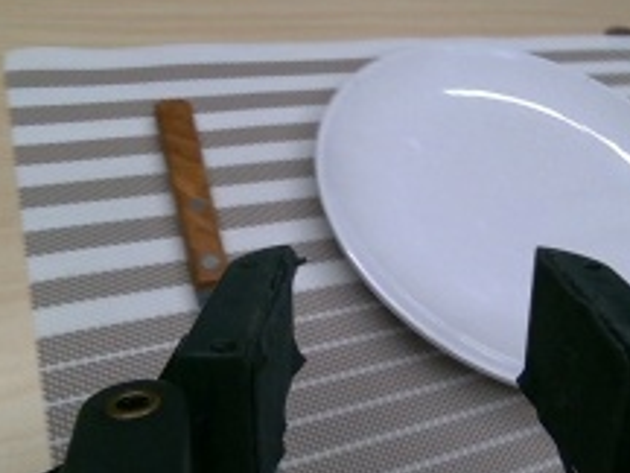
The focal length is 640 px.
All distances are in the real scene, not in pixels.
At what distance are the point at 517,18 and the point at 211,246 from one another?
0.887 feet

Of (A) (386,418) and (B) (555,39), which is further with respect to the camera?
(B) (555,39)

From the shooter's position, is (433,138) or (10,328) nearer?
(10,328)

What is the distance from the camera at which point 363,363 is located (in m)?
0.23

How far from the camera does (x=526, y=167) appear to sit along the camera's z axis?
0.30m

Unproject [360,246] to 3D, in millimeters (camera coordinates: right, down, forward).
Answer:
(18, 4, 243)

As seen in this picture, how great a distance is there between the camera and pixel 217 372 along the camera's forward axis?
2.96 inches

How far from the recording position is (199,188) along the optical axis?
0.838 ft

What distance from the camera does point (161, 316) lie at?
22.9 cm

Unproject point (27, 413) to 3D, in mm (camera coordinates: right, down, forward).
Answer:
(-89, 55, 201)

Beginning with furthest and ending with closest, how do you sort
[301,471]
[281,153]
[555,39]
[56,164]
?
[555,39], [281,153], [56,164], [301,471]

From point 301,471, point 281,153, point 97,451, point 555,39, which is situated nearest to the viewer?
point 97,451

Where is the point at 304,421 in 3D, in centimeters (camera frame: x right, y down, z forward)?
(-0.3, 6.3, 21.2)

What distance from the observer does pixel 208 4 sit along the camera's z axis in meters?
0.35

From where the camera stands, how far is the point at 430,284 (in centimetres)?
24.9

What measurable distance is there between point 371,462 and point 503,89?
0.700 feet

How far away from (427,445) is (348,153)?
12.8cm

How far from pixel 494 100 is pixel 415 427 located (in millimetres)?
186

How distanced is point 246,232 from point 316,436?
8.8cm

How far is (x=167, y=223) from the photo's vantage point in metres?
0.26

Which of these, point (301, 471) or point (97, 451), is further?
point (301, 471)

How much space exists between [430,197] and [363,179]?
3.2 cm

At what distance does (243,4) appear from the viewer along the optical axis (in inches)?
13.97
